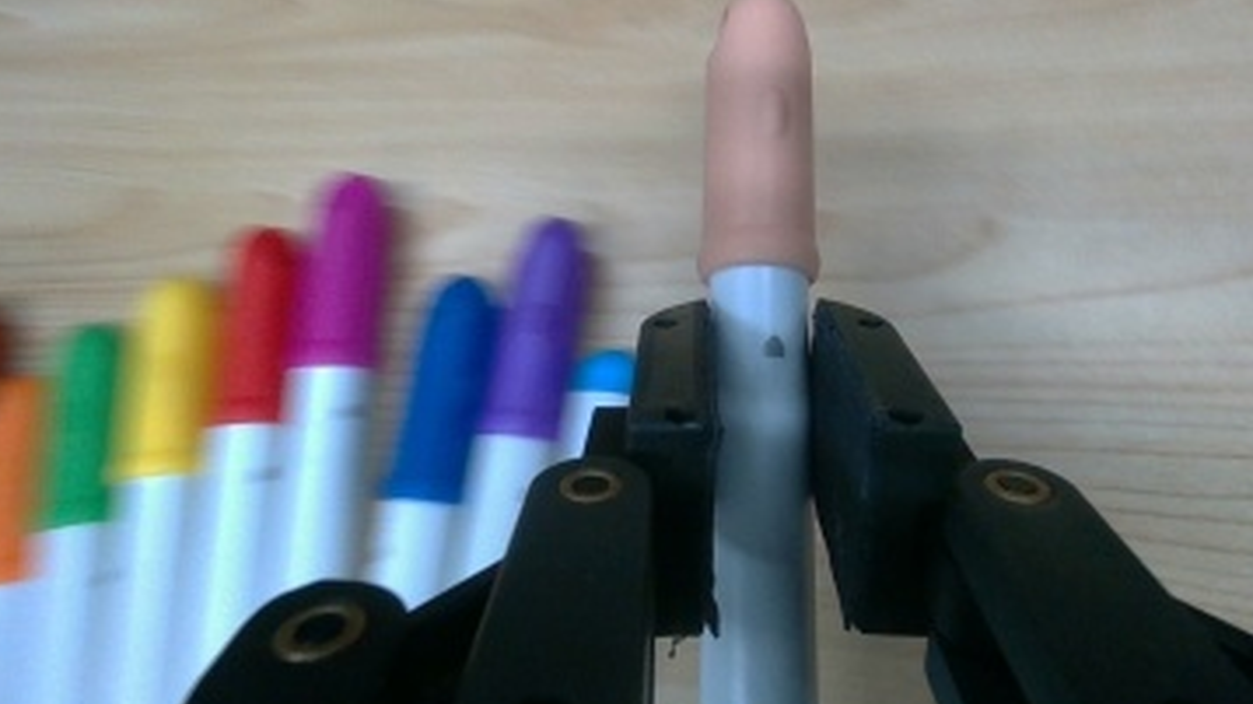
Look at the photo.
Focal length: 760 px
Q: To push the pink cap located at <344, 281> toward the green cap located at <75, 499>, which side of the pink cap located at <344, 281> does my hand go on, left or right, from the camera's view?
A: right
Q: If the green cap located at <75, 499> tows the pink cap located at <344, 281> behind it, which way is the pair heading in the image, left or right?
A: left
